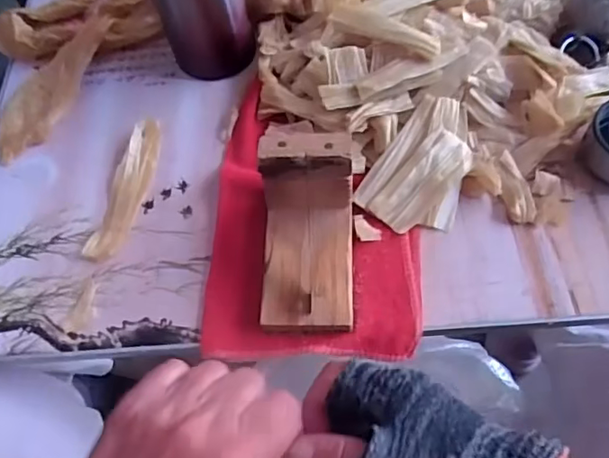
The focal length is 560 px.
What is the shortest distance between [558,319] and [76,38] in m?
0.45

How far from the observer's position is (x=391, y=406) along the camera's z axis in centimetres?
25.4

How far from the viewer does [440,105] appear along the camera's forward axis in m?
0.42

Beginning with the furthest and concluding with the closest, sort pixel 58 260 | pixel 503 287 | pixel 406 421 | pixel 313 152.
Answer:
pixel 58 260 → pixel 503 287 → pixel 313 152 → pixel 406 421

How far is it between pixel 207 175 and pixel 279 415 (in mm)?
233

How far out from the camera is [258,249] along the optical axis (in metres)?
0.39

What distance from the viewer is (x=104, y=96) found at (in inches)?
19.33

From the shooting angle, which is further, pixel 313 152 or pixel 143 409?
pixel 313 152

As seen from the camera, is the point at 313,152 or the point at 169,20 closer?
the point at 313,152

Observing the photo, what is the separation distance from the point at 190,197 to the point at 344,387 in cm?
22.3

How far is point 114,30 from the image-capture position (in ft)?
1.66

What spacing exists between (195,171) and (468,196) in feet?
0.70

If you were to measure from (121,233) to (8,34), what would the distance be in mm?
238

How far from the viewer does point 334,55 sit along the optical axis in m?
0.43

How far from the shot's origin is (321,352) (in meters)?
0.37

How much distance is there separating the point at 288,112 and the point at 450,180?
0.455ft

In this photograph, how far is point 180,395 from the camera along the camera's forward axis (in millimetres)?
266

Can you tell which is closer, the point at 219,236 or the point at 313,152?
the point at 313,152

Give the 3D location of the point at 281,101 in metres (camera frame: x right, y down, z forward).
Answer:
(-0.018, -0.102, 0.450)

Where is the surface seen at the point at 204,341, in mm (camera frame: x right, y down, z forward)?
(-68, 76, 378)

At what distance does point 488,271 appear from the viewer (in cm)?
38.9

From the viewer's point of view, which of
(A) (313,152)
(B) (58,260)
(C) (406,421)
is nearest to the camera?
(C) (406,421)

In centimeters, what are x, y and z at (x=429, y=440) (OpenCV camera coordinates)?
(5.3, 9.0, 23.8)
